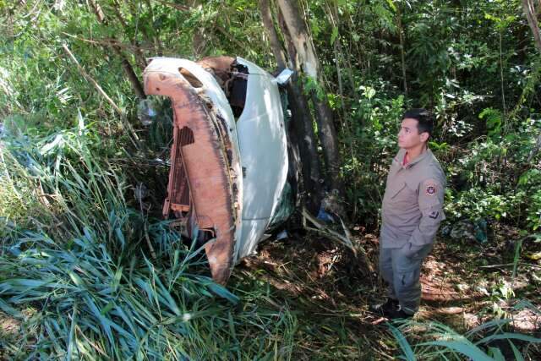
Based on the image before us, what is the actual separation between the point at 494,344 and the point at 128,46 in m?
3.89

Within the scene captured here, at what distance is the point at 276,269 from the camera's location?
10.1ft

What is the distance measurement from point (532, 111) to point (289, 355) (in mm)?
3667

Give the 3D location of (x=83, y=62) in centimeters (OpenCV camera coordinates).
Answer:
(-191, -121, 412)

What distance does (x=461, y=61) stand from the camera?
4.55 m

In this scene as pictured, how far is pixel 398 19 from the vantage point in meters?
4.41

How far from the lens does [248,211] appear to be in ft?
8.62

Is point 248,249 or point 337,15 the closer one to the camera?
point 248,249

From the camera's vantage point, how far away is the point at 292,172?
11.0ft

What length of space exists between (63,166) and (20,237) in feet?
1.94

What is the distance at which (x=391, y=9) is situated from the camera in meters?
4.63

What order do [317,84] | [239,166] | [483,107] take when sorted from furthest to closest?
[483,107], [317,84], [239,166]

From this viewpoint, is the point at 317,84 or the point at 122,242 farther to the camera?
the point at 317,84

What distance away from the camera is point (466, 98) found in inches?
166

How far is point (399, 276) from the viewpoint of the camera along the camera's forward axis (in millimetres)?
2691

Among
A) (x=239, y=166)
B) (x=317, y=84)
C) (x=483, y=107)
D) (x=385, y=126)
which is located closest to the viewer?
(x=239, y=166)

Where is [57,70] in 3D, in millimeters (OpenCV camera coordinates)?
(-2243, -1160, 4258)

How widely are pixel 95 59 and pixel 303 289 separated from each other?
3138 millimetres

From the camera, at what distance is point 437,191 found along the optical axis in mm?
2387

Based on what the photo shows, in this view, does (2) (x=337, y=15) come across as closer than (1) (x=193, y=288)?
No

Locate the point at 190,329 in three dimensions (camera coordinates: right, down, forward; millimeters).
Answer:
(-441, 821, 2227)

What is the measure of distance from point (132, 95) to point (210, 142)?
2473mm

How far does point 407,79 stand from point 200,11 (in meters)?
2.59
